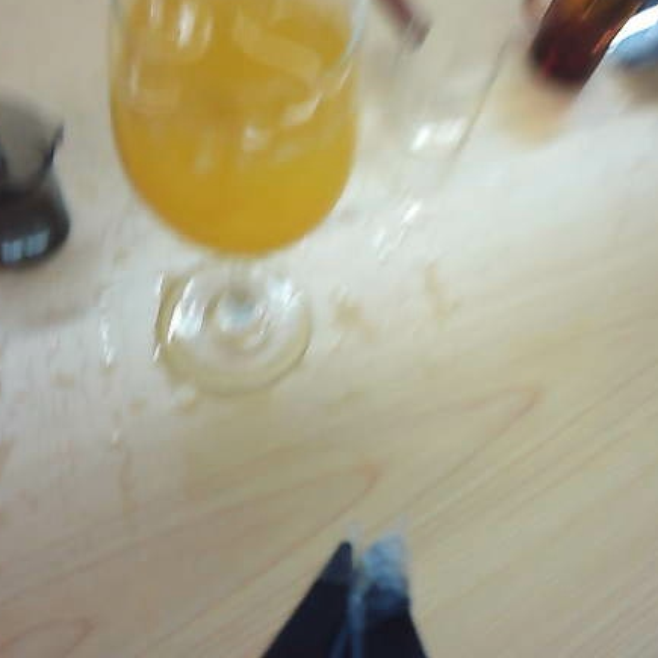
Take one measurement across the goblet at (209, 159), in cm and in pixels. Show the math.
Actual span: about 6.9 cm
Edges: (122, 158), (351, 163)
Apparent span = sqrt((351 - 122)^2 + (163 - 158)^2) = 229 px
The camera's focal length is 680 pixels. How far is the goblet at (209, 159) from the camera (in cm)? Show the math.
Depth = focal length * actual span / apparent span = 680 * 6.9 / 229 = 20.5 cm
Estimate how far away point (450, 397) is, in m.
0.370
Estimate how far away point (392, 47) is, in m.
0.470
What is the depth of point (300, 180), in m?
0.208
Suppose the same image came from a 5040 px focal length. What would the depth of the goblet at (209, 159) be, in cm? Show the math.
Depth = focal length * actual span / apparent span = 5040 * 6.9 / 229 = 151.9 cm
